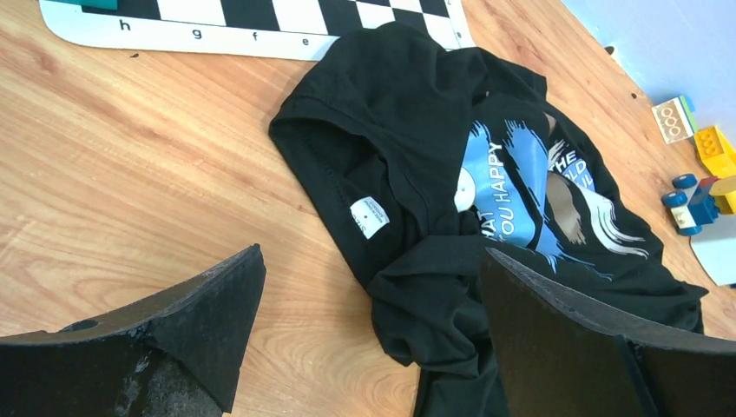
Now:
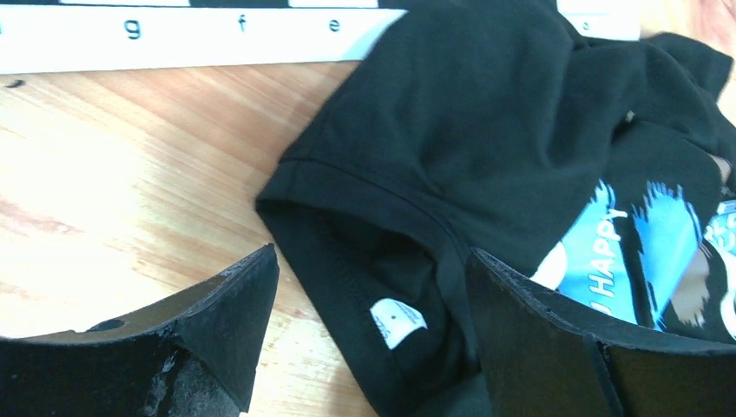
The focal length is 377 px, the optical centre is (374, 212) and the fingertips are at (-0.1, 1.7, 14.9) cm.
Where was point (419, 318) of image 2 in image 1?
[383, 215]
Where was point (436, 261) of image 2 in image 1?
[387, 165]
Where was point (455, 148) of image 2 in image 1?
[385, 96]
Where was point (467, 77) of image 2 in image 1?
[384, 60]
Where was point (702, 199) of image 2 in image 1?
[540, 130]
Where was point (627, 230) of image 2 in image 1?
[505, 157]
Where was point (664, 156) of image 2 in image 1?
[508, 104]
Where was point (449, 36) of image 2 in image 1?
[370, 42]
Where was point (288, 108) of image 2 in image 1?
[283, 82]
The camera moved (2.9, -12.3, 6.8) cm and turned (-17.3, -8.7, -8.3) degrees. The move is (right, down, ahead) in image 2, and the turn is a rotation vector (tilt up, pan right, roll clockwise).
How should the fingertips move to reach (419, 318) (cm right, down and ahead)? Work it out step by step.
Same point in image 1: (383, 215)
Lens distortion: small
Without the rotation = (383, 215) rotated by (17.3, 8.7, 8.3) degrees = (451, 103)
Shift in y = 103 - 318 = -215 px
Pixels from centre = 103 - 212 = -109 px
Depth = (focal length × move down - pixels from centre × move ahead) / shift = (377 × (-12.3) - (-109) × 6.8) / (-215) = (-4637.1 - (-741.2)) / (-215) = -3895.9 / (-215) = 18.1 cm
Right of the camera = (x - centre x) × depth / focal length = (419 - 374) × 18.1 / 377 = 2.2 cm
Down from the camera = (y - centre y) × depth / focal length = (318 - 212) × 18.1 / 377 = 5.1 cm
From the fingertips = (right, down, depth) - fingertips = (2.2, 5.1, 18.1) - (-0.1, 1.7, 14.9) = (2.3, 3.4, 3.2) cm
Would the fingertips close on that exact spot? no
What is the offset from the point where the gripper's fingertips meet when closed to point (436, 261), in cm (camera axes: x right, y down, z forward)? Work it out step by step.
Same point in image 1: (387, 165)
Lens distortion: small
Without the rotation = (387, 165) rotated by (17.3, 8.7, 8.3) degrees = (465, 46)
Shift in y = 46 - 261 = -215 px
Pixels from centre = 46 - 212 = -166 px
Depth = (focal length × move down - pixels from centre × move ahead) / shift = (377 × (-12.3) - (-166) × 6.8) / (-215) = (-4637.1 - (-1128.8)) / (-215) = -3508.3 / (-215) = 16.3 cm
Right of the camera = (x - centre x) × depth / focal length = (436 - 374) × 16.3 / 377 = 2.7 cm
Down from the camera = (y - centre y) × depth / focal length = (261 - 212) × 16.3 / 377 = 2.1 cm
From the fingertips = (right, down, depth) - fingertips = (2.7, 2.1, 16.3) - (-0.1, 1.7, 14.9) = (2.8, 0.4, 1.4) cm
Would the fingertips close on that exact spot? maybe
